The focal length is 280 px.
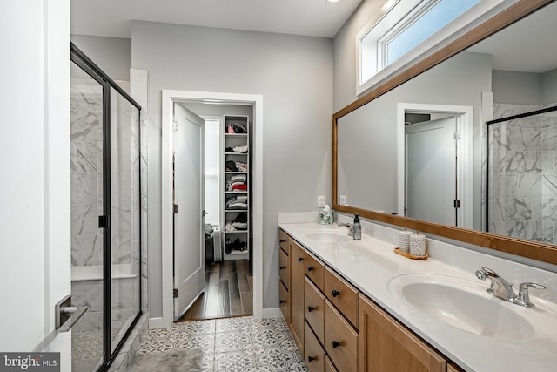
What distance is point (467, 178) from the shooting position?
52.0 inches

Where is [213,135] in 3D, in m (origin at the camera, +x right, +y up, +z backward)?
(-1.09, 0.85, -4.70)

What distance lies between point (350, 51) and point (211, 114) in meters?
2.60

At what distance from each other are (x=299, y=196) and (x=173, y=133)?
1333mm

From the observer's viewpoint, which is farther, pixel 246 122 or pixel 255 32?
pixel 246 122

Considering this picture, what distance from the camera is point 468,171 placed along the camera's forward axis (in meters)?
1.31

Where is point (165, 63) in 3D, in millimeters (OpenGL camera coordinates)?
(-997, 1086, -2465)

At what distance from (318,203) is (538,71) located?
192 cm

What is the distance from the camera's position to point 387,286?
43.4 inches

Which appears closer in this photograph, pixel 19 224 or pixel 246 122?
pixel 19 224

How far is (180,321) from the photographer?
257 cm

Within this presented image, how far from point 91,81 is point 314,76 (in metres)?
1.89

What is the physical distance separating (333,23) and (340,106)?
0.73m

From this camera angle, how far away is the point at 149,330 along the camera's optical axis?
95.2 inches

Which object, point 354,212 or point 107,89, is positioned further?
point 354,212

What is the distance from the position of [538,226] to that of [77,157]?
209 cm

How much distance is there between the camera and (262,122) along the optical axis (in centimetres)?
262

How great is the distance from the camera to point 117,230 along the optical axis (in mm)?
1969

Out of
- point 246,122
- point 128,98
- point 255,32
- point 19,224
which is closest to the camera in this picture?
point 19,224

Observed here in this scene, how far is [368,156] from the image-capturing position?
7.25 ft

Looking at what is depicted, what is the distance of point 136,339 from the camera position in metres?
2.11

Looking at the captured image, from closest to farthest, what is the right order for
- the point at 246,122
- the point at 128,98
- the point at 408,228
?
1. the point at 408,228
2. the point at 128,98
3. the point at 246,122

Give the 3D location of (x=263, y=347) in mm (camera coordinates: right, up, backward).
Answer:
(-118, -1252, -2166)
